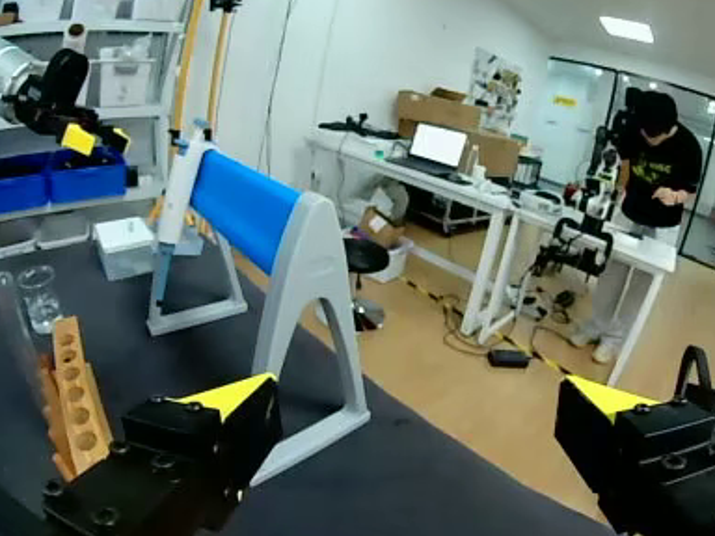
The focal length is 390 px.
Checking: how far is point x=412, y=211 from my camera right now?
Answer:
11.6 ft
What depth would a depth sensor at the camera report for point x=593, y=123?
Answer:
15.0 ft
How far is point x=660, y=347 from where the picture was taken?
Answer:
6.5 ft
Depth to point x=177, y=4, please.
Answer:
4.8 ft
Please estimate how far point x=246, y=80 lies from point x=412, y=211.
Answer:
6.2 ft
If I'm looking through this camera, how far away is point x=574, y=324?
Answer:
7.2 ft
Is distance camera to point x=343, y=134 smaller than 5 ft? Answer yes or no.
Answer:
no
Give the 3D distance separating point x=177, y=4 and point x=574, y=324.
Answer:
9.5 ft
